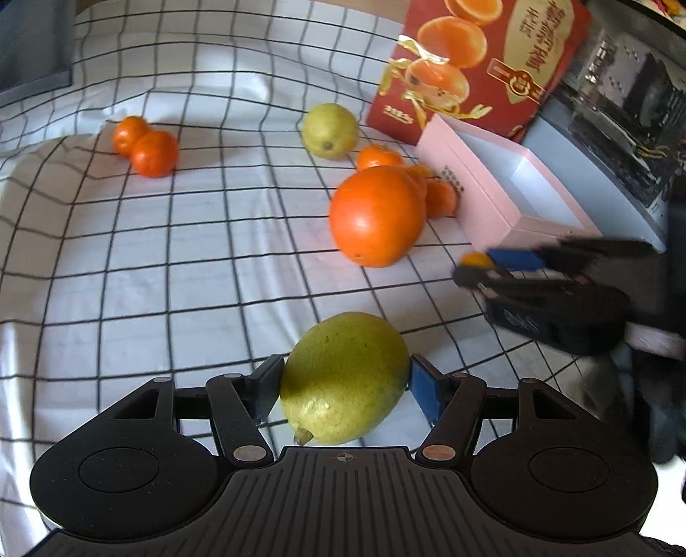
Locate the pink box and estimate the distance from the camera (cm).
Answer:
(485, 206), 28.1 cm

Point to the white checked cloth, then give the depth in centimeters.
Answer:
[193,257], 20.5 centimeters

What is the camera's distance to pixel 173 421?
0.068 metres

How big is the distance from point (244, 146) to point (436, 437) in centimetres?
32.2

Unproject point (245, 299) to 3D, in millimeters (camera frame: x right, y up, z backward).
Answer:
(-62, -11, -197)

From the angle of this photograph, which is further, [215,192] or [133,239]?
[215,192]

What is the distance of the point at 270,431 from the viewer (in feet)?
0.500

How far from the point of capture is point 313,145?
29.7 centimetres

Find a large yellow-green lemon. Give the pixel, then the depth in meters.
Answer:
(343, 369), 0.114 meters

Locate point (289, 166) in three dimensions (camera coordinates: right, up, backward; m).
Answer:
(-0.053, 0.113, -0.300)

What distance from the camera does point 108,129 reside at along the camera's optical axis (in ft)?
0.769

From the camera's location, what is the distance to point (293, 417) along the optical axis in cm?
11.5

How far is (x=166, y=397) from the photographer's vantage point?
76 millimetres

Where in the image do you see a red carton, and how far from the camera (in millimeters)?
(480, 64), 313 millimeters

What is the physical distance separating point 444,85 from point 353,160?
0.165 metres

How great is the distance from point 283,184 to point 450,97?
0.837 feet

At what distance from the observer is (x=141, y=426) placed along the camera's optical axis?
0.061 m

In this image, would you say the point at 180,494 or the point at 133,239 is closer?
the point at 180,494

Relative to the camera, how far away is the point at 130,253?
190 mm

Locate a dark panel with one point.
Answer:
(30, 43)

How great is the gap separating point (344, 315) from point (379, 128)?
0.363m

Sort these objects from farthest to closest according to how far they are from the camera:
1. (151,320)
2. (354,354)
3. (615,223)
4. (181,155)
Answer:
1. (615,223)
2. (181,155)
3. (151,320)
4. (354,354)
